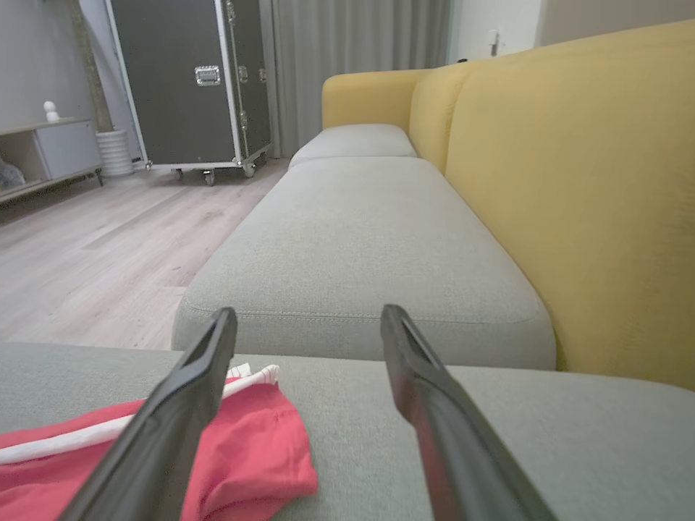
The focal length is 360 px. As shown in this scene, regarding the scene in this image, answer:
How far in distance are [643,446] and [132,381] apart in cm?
43.2

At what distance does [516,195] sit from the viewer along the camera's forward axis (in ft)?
2.373

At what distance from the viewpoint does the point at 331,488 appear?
226 mm

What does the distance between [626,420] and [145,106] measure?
273.6cm

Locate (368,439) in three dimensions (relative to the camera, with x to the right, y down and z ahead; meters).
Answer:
(0.016, 0.136, 0.265)

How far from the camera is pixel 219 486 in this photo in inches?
7.39

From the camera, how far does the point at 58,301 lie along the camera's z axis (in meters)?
1.101

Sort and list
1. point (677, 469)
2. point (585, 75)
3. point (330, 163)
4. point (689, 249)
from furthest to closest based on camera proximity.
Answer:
point (330, 163), point (585, 75), point (689, 249), point (677, 469)

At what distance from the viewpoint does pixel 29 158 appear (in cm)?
202.7

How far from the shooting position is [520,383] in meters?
0.344

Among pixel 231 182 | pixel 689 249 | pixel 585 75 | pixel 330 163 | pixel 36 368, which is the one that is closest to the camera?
pixel 36 368

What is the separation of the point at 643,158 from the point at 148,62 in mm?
2574

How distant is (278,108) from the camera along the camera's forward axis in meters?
3.261

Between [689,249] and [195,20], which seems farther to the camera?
[195,20]

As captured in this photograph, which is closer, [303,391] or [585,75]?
[303,391]

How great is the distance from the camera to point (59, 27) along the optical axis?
250.7 cm

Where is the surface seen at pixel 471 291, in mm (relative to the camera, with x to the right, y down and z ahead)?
(172, 44, 523)

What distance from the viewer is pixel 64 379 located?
0.305 metres

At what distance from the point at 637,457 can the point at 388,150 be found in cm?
147.3

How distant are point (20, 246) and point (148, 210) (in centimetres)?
65.3

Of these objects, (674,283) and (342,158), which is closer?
(674,283)

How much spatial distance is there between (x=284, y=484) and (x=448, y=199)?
0.804 meters

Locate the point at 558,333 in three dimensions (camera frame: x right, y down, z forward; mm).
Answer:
(295, 105, 530)
